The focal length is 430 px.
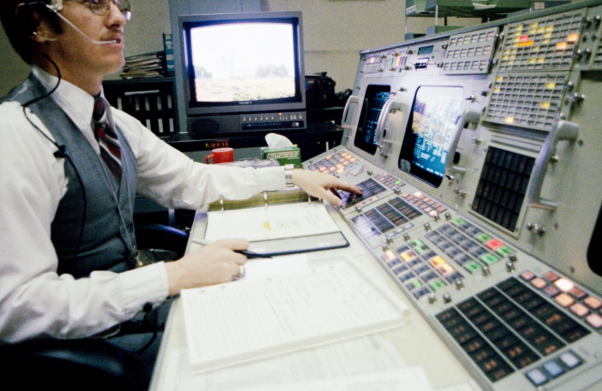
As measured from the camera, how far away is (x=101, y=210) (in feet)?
3.38

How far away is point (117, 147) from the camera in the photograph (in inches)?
44.2

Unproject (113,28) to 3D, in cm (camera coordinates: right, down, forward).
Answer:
(-47, -42, 109)

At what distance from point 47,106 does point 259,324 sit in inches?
27.6

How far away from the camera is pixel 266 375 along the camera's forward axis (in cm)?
60

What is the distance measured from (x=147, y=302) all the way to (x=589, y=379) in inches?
28.4

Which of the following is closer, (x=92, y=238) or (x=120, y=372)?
(x=120, y=372)

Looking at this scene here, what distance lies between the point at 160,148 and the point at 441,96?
896mm

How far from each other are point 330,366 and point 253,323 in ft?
0.51

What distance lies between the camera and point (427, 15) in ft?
7.51

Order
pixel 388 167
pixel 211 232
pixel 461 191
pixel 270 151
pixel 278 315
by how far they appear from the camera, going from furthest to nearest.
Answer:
pixel 270 151
pixel 388 167
pixel 211 232
pixel 461 191
pixel 278 315

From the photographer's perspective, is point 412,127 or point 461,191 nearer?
point 461,191

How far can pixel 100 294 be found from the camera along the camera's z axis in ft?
2.75

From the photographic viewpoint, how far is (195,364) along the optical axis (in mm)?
622

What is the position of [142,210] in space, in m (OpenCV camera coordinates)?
(-0.97, 0.08, 2.68)

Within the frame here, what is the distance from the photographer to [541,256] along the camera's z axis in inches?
28.1

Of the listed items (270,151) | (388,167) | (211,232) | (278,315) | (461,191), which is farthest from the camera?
(270,151)

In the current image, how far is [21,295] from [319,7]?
2.55 m

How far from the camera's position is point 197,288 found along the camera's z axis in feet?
2.79

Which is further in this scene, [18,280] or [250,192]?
[250,192]

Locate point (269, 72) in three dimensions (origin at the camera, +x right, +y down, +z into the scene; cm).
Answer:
(-15, -60, 207)

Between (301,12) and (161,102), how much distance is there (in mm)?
872

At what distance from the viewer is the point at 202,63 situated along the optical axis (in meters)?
2.05
